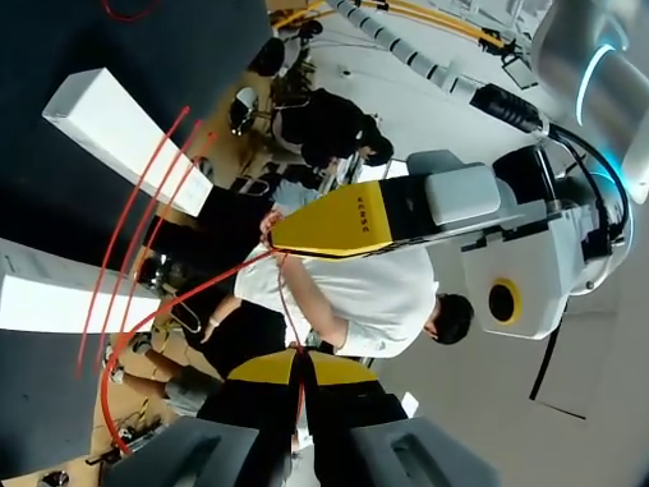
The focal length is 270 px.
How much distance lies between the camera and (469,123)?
244.9 cm

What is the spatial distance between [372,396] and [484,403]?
2.47 meters

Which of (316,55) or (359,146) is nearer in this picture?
(359,146)

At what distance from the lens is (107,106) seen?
172mm

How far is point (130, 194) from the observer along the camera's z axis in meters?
0.36

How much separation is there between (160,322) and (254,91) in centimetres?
193.4

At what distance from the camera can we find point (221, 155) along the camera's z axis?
5.880 feet

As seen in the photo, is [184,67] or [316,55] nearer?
[184,67]

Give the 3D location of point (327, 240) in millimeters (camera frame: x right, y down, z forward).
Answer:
(1, -1, 105)

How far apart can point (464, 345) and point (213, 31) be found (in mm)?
3108

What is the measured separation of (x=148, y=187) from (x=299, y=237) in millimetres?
321

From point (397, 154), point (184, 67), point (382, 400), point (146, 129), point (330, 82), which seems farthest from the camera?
point (397, 154)

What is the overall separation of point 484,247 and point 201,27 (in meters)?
0.52

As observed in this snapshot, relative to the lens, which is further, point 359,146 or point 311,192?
point 359,146

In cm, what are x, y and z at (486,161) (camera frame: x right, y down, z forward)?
(207.0, -100.8, 286.2)

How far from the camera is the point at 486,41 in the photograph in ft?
3.67

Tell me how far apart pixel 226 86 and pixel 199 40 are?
5.39 inches

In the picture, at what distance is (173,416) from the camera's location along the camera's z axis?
223.5 cm

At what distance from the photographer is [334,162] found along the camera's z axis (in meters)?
1.91

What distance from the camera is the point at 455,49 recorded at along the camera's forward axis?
1.67 metres

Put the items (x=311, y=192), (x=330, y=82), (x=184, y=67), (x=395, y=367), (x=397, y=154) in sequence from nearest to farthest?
(x=184, y=67)
(x=311, y=192)
(x=330, y=82)
(x=397, y=154)
(x=395, y=367)

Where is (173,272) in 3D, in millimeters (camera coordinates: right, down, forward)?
(-993, 201, 1571)

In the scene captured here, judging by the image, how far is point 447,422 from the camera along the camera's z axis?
2.00m
